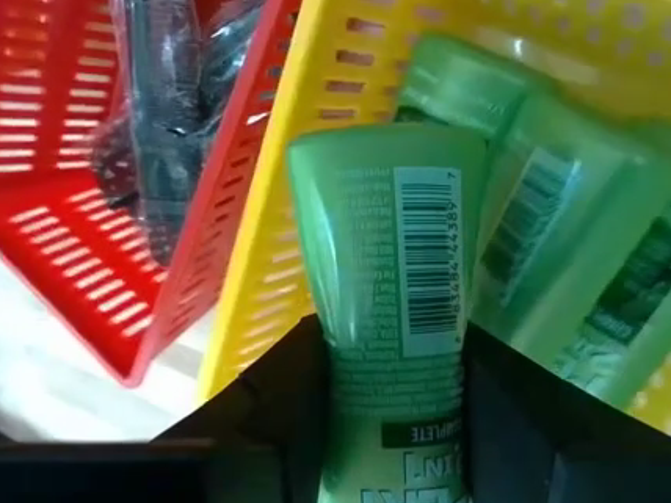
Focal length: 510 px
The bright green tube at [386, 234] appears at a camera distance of 8 cm.
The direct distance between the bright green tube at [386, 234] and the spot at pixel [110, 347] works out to 14 cm.
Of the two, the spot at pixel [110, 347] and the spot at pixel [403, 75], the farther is the spot at pixel [110, 347].
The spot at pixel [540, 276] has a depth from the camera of 10 cm.
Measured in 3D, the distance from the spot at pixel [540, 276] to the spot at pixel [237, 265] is 7 cm.
